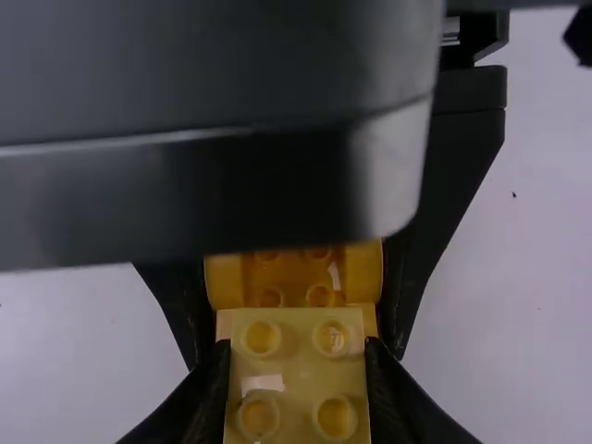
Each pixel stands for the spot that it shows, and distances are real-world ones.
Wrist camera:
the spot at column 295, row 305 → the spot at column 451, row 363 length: 6.1 cm
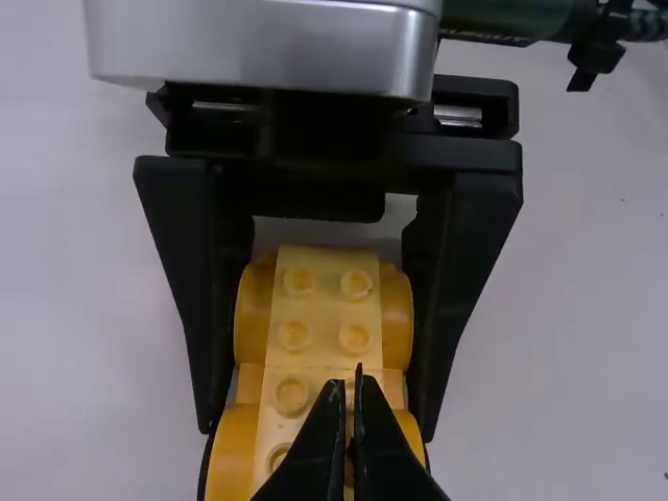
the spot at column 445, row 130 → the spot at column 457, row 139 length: 0.7 cm
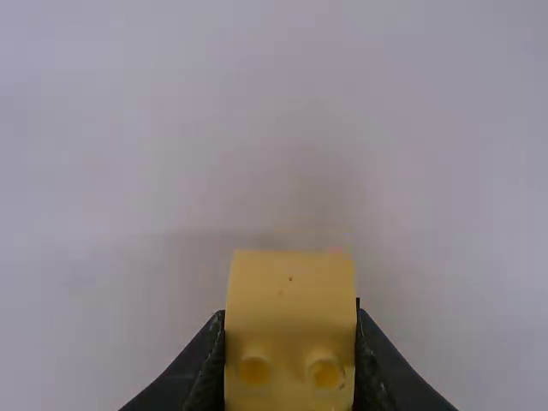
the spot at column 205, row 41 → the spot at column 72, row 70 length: 5.4 cm
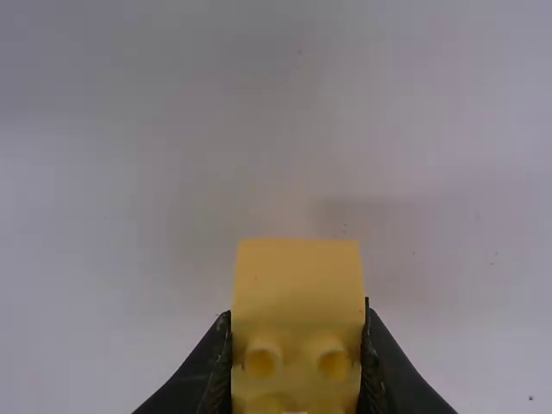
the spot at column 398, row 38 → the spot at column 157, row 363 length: 14.9 cm
